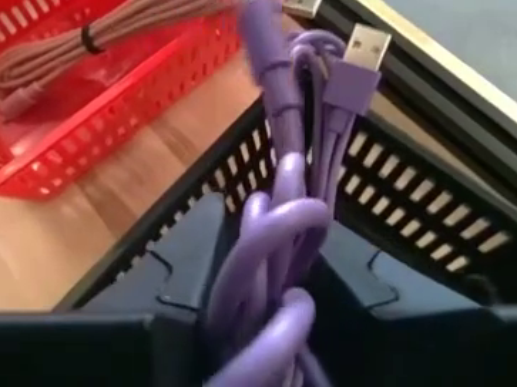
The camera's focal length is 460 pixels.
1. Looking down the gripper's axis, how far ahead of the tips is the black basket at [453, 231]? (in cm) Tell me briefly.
4.5 centimetres forward.
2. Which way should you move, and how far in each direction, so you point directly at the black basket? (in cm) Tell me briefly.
You'd go 7.6 centimetres to the right and 3.5 centimetres down.
